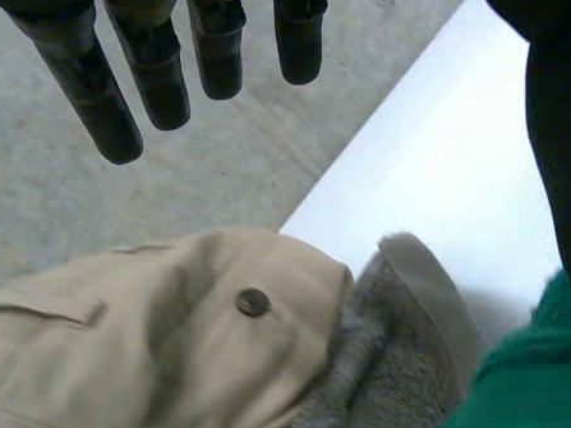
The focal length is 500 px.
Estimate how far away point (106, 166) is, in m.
0.502
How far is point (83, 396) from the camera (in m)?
0.163
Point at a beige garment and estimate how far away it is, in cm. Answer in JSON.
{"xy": [173, 357], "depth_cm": 19.6}
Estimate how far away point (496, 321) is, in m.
0.207
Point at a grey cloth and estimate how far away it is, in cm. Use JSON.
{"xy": [408, 345], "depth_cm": 22.2}
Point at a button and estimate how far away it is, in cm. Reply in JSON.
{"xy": [252, 300], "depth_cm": 23.6}
